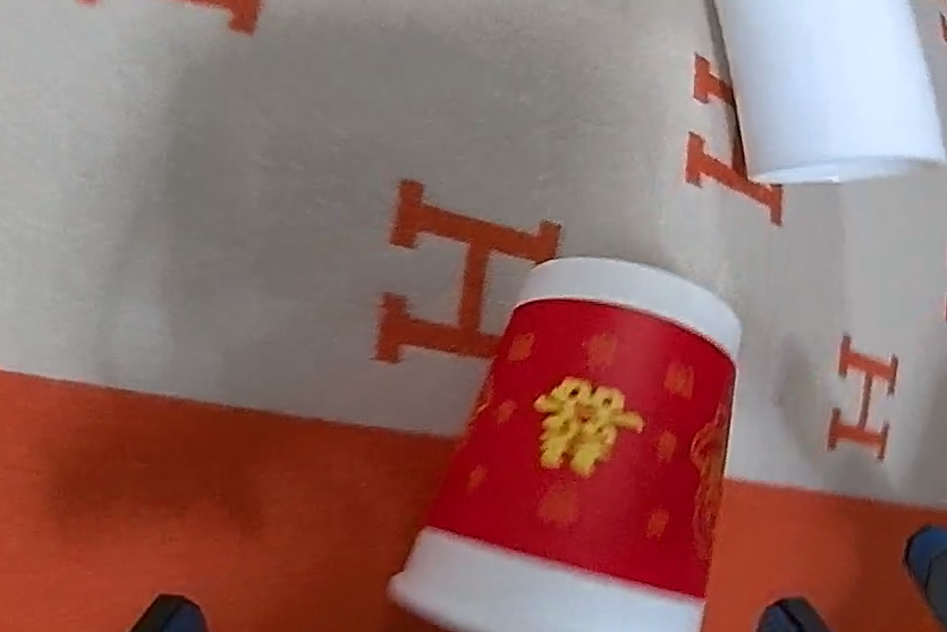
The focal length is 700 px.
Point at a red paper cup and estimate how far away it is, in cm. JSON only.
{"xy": [567, 538], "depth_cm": 12.1}
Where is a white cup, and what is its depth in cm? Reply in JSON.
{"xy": [813, 6], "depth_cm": 15.3}
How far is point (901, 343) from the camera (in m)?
0.252
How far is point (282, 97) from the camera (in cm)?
14.4
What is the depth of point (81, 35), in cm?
12.2
